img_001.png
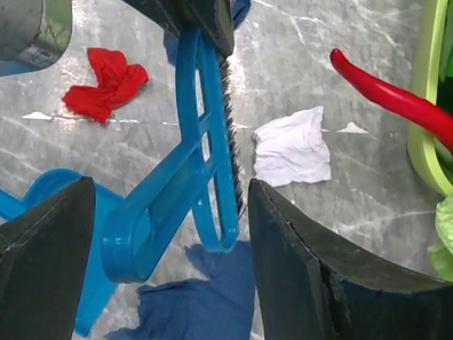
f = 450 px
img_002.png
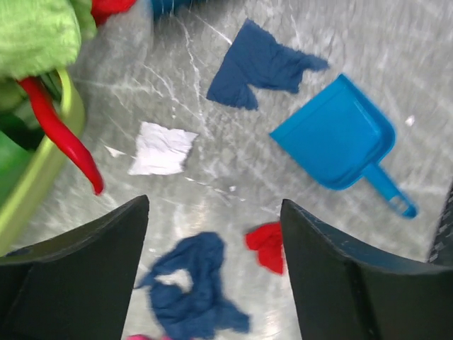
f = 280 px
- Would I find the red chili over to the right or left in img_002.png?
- Left
